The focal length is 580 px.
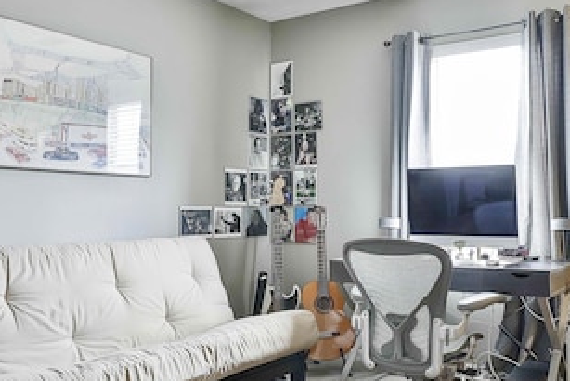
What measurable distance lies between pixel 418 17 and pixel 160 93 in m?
1.70

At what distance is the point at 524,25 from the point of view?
322 centimetres

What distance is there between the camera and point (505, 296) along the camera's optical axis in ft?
9.20

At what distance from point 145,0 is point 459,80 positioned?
1.96 metres

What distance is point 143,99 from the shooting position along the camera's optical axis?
371 centimetres

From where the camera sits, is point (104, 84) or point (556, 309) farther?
point (104, 84)

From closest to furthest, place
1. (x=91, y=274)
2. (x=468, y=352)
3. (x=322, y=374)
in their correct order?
(x=468, y=352) → (x=91, y=274) → (x=322, y=374)

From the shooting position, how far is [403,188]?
3.62 m

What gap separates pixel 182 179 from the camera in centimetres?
393

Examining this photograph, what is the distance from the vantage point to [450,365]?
249 cm

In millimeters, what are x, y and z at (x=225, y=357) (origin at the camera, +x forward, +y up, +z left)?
(2784, -788, 262)

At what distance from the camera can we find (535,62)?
10.3ft

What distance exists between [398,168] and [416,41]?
0.81 m

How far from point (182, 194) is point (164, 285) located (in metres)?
0.80

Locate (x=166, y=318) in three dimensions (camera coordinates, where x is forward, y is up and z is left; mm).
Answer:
(3237, -690, 607)

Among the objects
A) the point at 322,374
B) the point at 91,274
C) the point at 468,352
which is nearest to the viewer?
the point at 468,352

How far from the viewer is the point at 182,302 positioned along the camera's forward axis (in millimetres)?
3317

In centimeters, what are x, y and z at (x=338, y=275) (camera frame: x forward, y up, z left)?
(321, -48, -31)

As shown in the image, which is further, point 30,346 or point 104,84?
point 104,84

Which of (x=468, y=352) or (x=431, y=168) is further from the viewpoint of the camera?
(x=431, y=168)

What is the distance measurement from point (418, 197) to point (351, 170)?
29.5 inches

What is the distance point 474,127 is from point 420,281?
4.82 ft

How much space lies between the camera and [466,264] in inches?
107
